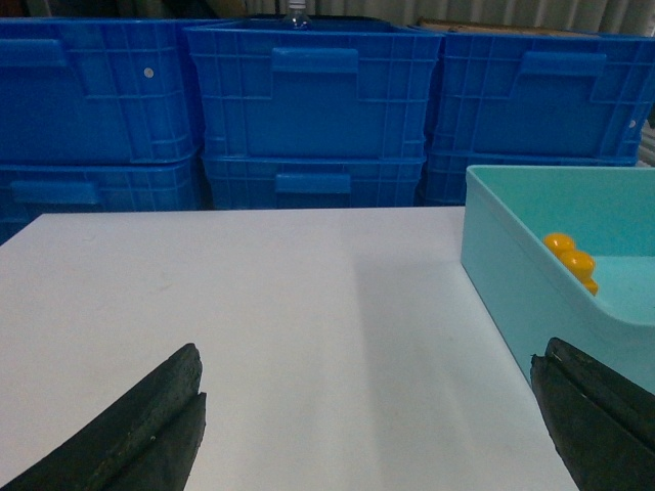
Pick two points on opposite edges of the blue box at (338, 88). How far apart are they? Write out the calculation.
Actual size ≈ 28.4 cm
Edge pixels: (200, 88), (427, 89)
Size in pixels = √((427 − 200)² + (89 − 88)²) = 227 px
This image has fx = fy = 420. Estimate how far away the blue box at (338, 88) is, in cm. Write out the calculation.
Depth = focal length × actual size / size in pixels = 420 × 28.4 / 227 = 52.5 cm
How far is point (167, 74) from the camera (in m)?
0.475
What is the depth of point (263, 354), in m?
0.317
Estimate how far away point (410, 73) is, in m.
0.510
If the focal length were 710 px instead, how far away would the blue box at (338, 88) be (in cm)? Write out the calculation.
Depth = focal length × actual size / size in pixels = 710 × 28.4 / 227 = 88.8 cm
